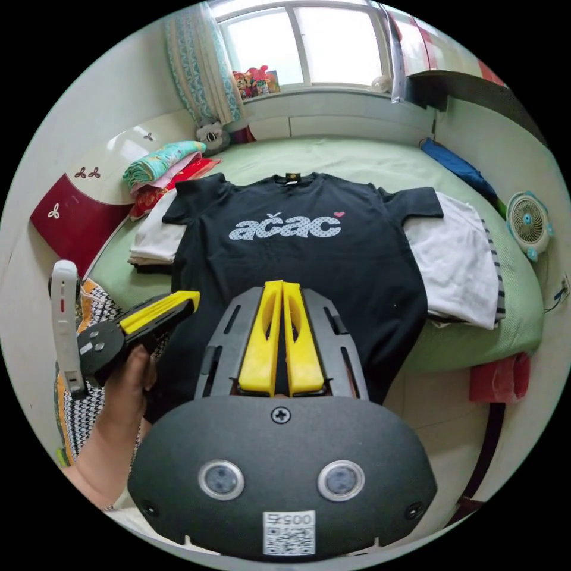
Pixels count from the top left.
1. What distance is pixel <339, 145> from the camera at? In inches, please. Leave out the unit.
33.4
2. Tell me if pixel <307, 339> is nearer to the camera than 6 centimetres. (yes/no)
No
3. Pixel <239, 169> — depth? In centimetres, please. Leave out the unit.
76.8
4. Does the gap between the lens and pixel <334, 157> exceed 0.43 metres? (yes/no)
Yes
